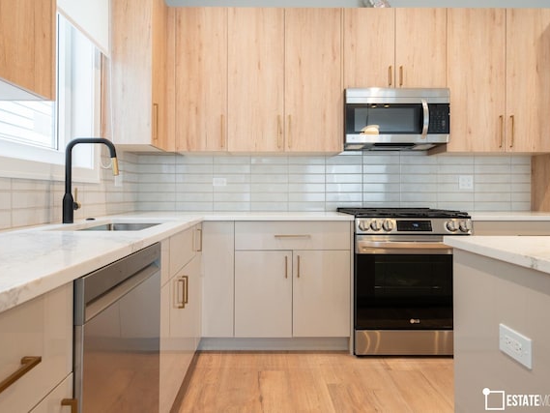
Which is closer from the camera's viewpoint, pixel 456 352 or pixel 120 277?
pixel 120 277

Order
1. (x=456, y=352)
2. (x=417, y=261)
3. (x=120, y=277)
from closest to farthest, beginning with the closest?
(x=120, y=277) → (x=456, y=352) → (x=417, y=261)

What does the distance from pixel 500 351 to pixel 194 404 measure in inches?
56.3

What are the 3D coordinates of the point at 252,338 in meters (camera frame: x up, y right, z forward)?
(-0.86, -0.15, 2.63)

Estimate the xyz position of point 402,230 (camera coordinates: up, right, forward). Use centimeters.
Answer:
(-15, 81, 255)

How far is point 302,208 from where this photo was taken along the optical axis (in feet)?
10.5

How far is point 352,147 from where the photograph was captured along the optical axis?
2.89m

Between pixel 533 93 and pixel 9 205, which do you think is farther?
pixel 533 93

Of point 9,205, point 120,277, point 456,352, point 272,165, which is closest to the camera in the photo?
point 120,277

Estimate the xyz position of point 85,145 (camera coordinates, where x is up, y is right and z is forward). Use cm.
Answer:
(36, -111, 233)

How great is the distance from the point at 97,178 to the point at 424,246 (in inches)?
80.9

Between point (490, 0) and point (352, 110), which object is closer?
point (352, 110)

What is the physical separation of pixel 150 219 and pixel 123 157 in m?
0.80

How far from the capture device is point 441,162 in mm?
3253

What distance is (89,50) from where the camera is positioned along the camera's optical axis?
7.85ft

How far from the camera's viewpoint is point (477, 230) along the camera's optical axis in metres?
2.63

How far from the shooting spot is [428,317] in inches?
101

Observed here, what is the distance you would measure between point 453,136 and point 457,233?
0.76m

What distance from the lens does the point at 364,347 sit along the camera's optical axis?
8.34ft

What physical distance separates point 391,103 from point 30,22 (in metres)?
2.24

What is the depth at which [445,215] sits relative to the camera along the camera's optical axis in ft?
8.47

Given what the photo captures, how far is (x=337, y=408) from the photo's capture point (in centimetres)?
191

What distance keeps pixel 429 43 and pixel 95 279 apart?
9.19 feet
